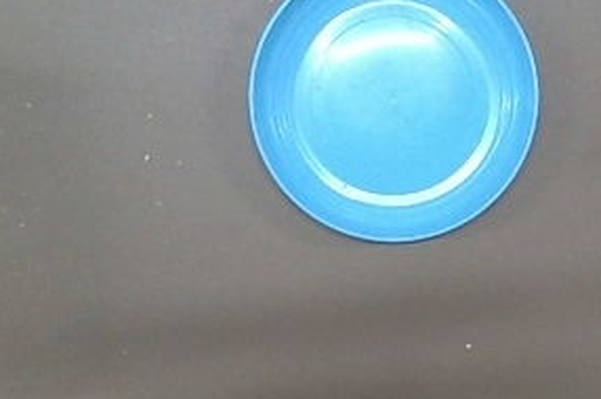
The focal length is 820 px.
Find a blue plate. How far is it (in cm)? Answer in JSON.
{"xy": [394, 70], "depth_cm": 57.5}
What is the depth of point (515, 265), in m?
0.597
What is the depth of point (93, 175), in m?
0.582
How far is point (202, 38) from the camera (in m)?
0.575
